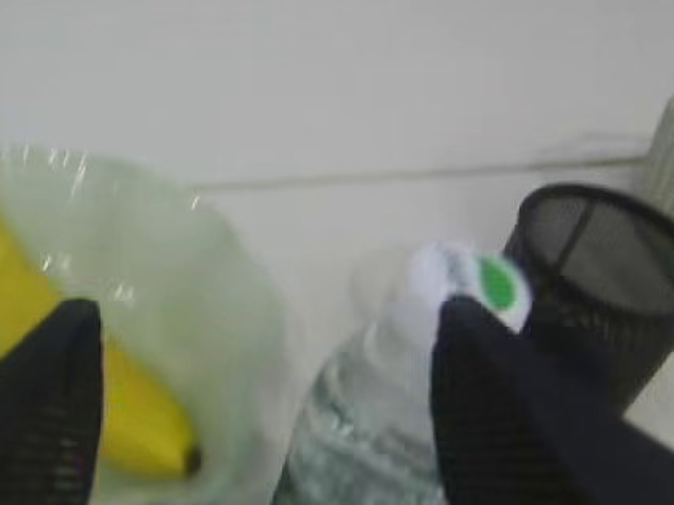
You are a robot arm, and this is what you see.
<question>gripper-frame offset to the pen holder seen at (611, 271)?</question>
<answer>right: 0.165 m; down: 0.115 m; forward: 0.226 m</answer>
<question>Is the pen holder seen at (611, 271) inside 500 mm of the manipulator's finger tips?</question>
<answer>yes</answer>
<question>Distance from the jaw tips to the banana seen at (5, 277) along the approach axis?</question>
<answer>0.214 m</answer>
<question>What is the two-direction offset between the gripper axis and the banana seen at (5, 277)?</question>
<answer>left: 0.117 m; down: 0.113 m</answer>
